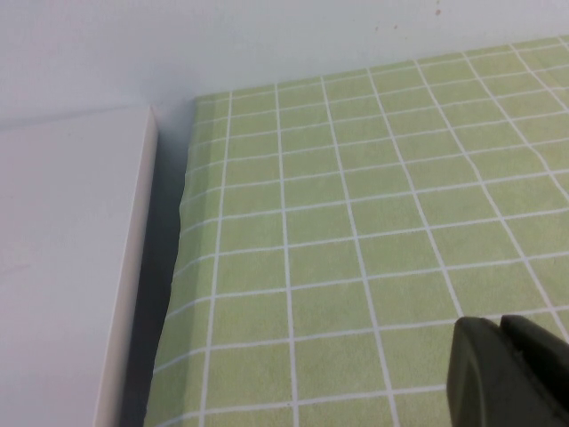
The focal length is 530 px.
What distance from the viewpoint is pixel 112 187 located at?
0.44 meters

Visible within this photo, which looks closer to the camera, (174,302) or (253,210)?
(174,302)

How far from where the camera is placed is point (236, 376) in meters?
0.29

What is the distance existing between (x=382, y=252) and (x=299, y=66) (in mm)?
266

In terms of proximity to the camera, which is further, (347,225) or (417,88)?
(417,88)

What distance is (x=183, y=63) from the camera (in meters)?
0.52

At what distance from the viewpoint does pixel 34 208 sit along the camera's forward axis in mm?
436

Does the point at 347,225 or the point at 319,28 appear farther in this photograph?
the point at 319,28

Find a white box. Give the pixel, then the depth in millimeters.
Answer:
(63, 266), 375 millimeters

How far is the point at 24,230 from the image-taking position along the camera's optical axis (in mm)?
414

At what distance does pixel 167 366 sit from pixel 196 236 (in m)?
0.11

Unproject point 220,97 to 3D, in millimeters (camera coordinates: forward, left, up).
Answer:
(534, 65, 118)

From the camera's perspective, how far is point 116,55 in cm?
51.0

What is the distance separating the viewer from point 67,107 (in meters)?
0.54

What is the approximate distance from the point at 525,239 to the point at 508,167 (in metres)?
0.08

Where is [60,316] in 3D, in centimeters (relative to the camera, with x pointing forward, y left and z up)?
(33.9, 14.2, -6.4)

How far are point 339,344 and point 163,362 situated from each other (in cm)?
10.0

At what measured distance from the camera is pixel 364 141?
441mm
